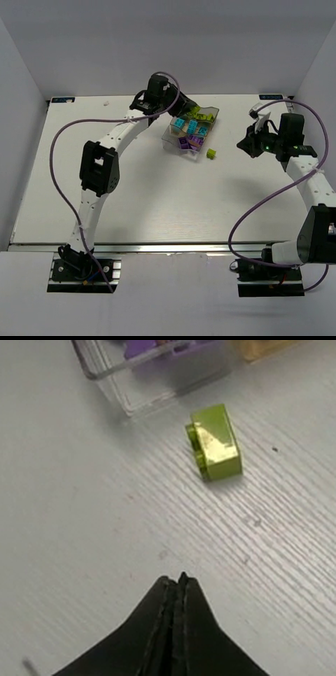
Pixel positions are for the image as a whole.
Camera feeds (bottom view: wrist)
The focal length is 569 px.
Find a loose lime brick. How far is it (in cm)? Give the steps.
Position in the image: (214, 444)
Edges: (202, 409), (225, 479)
Size in pixels = √((225 - 202)² + (479 - 409)²) = 74 px
Real size ≈ 4.2 cm
Distance = focal length · real size / size in pixels = 569 · 4.2 / 74 = 32.3 cm
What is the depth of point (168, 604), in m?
0.12
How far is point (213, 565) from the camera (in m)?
0.32
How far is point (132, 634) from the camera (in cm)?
10.3
